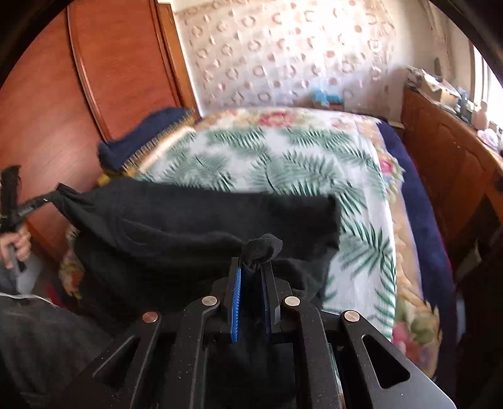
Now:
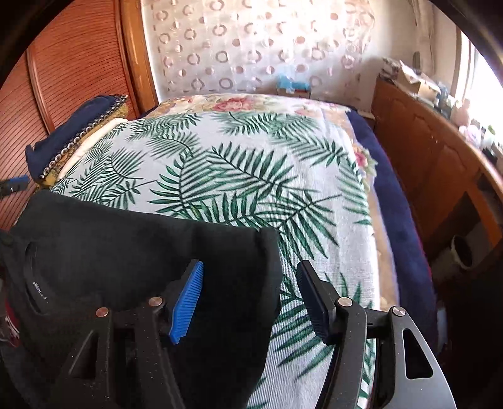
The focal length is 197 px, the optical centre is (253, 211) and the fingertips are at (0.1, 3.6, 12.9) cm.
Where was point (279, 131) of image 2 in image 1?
[326, 144]
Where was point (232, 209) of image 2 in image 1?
[305, 191]
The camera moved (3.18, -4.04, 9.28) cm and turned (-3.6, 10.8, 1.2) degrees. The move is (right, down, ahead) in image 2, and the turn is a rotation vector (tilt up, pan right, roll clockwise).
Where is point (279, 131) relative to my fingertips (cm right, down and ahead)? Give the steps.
Same point in image 1: (326, 144)
Lens distortion: small
Without the rotation = (326, 144) rotated by (3.6, -10.8, -1.2) degrees = (286, 132)
Disparity in x = 286 - 279 = 7 px, too small to triangulate
Estimated depth ≈ 26.1 cm
Right of the camera ≈ 3.7 cm
Down from the camera ≈ -11.3 cm
Offset = (right, down, depth) - fingertips = (3.7, -11.3, 26.1) - (0.1, 3.6, 12.9) = (3.6, -14.9, 13.2) cm
If I closed now, would that point be between the fingertips? no
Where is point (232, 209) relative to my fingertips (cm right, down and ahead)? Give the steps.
Same point in image 1: (305, 191)
Lens distortion: too large to triangulate
Estimated depth ≈ 17.4 cm
Right of the camera = (x - centre x) * depth / focal length = (232 - 253) * 17.4 / 197 = -1.9 cm
Down from the camera = (y - centre y) * depth / focal length = (209 - 211) * 17.4 / 197 = -0.2 cm
Offset = (right, down, depth) - fingertips = (-1.9, -0.2, 17.4) - (0.1, 3.6, 12.9) = (-2.0, -3.8, 4.5) cm
If I closed now, would that point be between the fingertips? no
